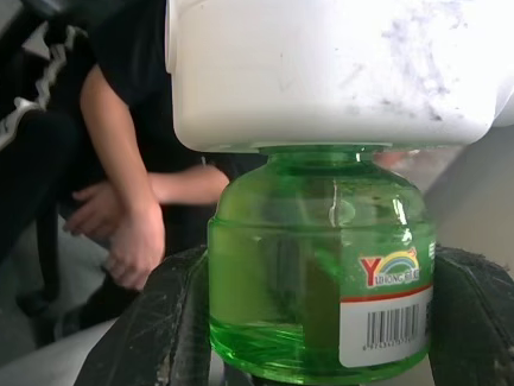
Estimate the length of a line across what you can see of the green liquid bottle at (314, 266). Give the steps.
Actual span ≈ 3.9 cm
Opposite edges: (209, 266), (432, 266)
Apparent span = 432 - 209 = 223 px
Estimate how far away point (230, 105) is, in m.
0.07
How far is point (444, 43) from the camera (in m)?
0.07
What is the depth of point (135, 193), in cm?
76.9
